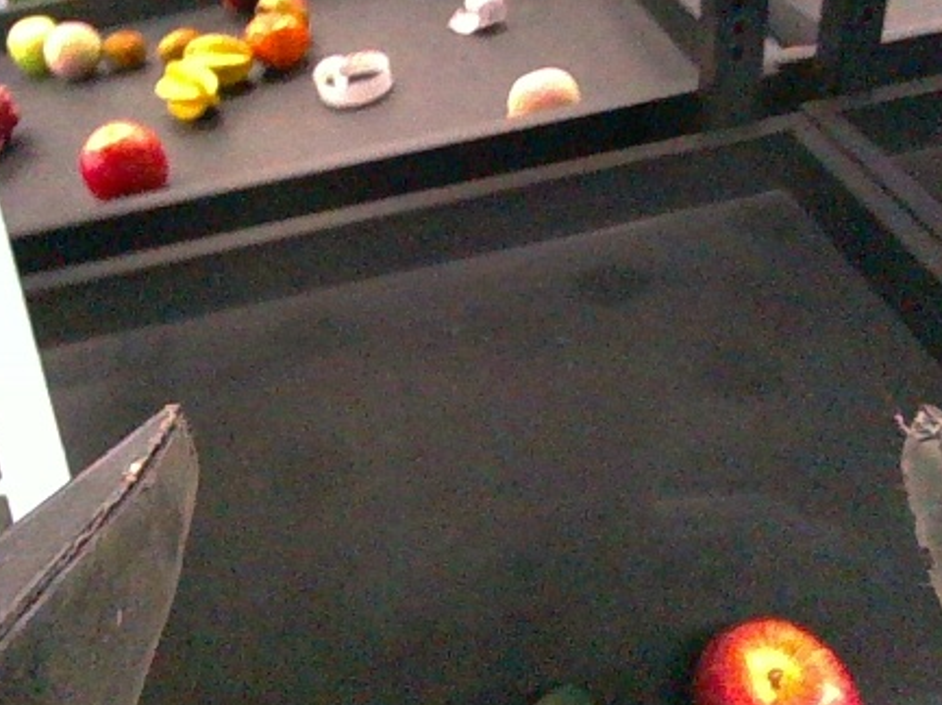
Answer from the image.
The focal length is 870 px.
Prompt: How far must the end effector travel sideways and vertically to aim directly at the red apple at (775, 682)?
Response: Right by 0.147 meters, down by 0.333 meters

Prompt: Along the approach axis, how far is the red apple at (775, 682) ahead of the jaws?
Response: 0.179 meters

